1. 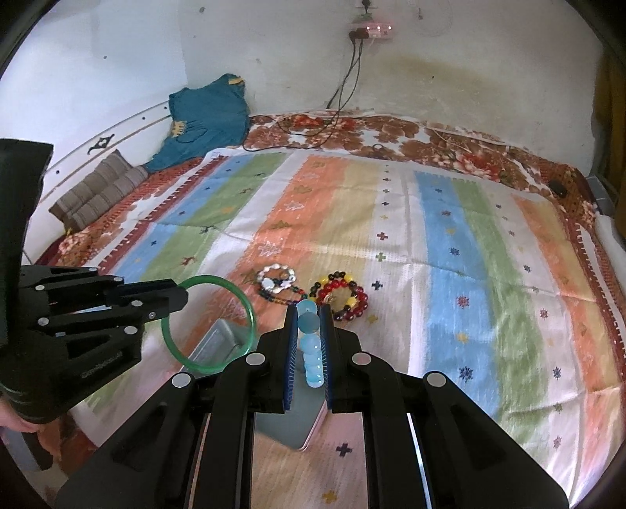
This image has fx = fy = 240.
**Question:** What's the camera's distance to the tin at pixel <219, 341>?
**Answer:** The image puts the tin at pixel <219, 341> at a depth of 0.247 meters.

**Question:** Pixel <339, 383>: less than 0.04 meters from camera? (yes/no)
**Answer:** no

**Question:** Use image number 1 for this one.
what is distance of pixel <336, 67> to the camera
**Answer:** The z-distance from the camera to pixel <336, 67> is 0.755 meters.

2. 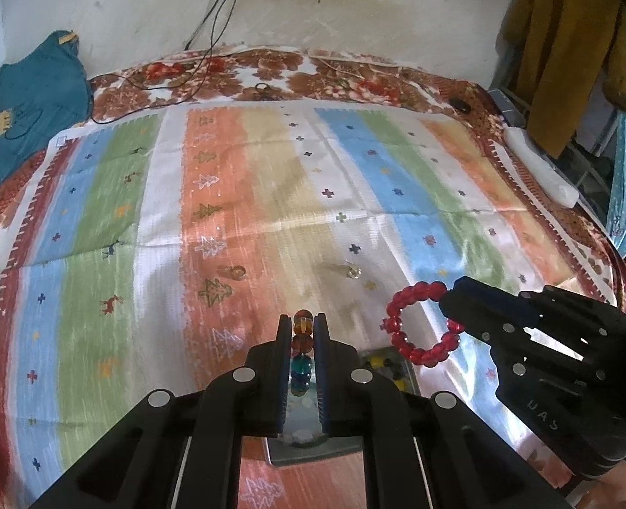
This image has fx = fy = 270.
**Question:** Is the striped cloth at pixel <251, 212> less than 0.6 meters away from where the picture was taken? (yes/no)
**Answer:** yes

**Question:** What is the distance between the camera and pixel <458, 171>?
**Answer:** The distance from the camera to pixel <458, 171> is 0.588 meters.

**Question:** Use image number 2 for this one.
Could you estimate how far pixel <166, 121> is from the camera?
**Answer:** Along the camera's viewing axis, pixel <166, 121> is 0.491 meters out.

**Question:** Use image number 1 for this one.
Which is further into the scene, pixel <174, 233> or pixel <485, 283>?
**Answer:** Of pixel <174, 233> and pixel <485, 283>, the more distant from the viewpoint is pixel <174, 233>.

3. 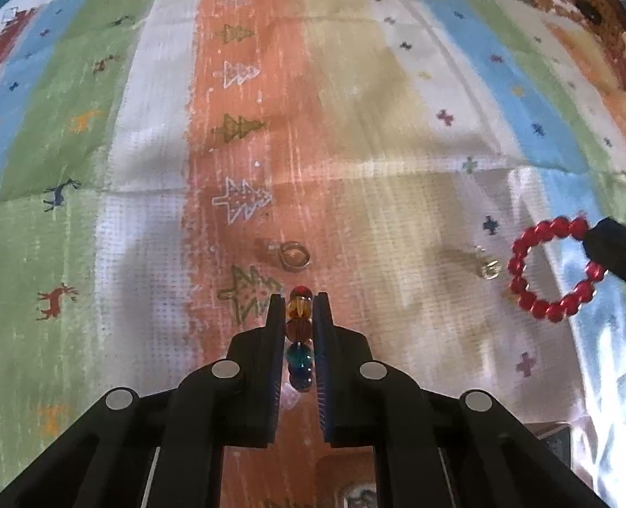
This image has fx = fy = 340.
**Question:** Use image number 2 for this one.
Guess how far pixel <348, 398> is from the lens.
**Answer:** The distance from the camera to pixel <348, 398> is 0.072 meters.

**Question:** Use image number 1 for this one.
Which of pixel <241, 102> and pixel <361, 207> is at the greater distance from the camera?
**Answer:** Between pixel <241, 102> and pixel <361, 207>, the more distant from the lens is pixel <241, 102>.

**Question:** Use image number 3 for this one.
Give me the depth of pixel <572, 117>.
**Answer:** The distance between the lens and pixel <572, 117> is 0.342 meters.

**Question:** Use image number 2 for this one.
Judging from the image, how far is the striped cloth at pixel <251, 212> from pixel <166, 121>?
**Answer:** As the crow flies, the striped cloth at pixel <251, 212> to pixel <166, 121> is 0.349 meters.

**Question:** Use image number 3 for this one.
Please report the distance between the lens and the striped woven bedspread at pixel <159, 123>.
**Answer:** In camera coordinates, the striped woven bedspread at pixel <159, 123> has a depth of 0.244 meters.

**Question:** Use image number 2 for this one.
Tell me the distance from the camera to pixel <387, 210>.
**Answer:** Pixel <387, 210> is at a depth of 0.436 meters.

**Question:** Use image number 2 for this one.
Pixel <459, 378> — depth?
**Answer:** Measured from the camera, pixel <459, 378> is 0.278 meters away.

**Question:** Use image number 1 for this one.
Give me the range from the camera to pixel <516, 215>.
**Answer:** From where the picture was taken, pixel <516, 215> is about 0.468 meters away.

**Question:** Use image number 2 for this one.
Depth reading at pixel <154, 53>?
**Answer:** From the lens, pixel <154, 53> is about 0.615 meters away.

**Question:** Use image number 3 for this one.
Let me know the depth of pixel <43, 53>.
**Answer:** Along the camera's viewing axis, pixel <43, 53> is 0.262 meters out.

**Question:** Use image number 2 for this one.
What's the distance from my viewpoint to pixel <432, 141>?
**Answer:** The image puts pixel <432, 141> at a depth of 0.659 meters.

